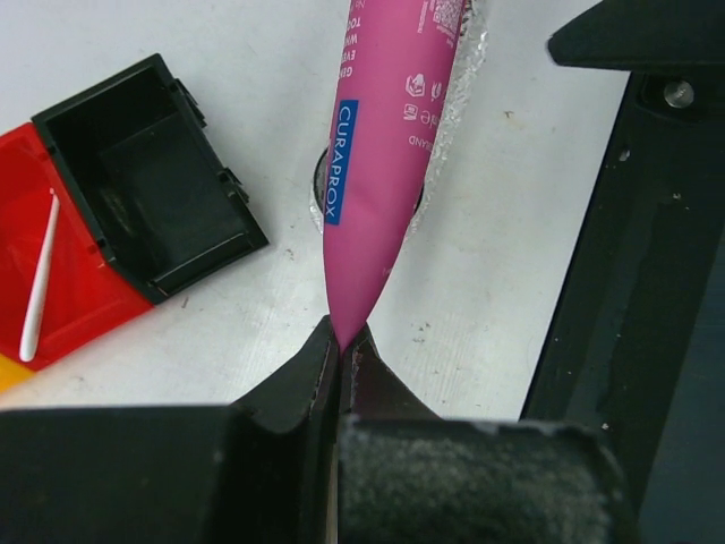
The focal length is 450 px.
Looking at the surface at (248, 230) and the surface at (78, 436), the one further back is the surface at (248, 230).
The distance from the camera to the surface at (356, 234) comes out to 11.5 centimeters.
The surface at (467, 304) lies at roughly 44.1 centimeters from the camera.
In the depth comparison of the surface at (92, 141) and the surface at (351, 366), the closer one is the surface at (351, 366).
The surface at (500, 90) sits 45.6 centimeters from the camera.
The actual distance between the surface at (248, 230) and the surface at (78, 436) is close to 37.3 centimeters.
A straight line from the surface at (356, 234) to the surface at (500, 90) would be 41.2 centimeters long.
